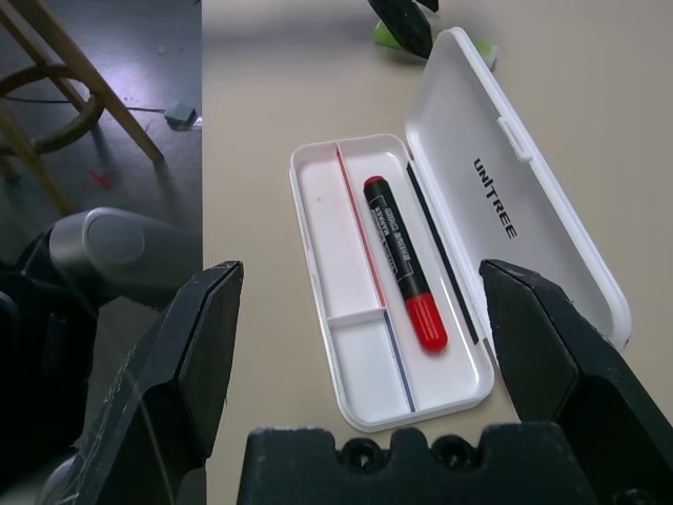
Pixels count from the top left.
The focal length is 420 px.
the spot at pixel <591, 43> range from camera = 0.37 metres
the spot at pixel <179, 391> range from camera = 0.08 metres
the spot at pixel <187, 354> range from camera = 0.08 metres
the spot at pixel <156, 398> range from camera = 0.08 metres
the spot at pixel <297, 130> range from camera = 0.32 metres
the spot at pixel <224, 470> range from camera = 0.21 metres
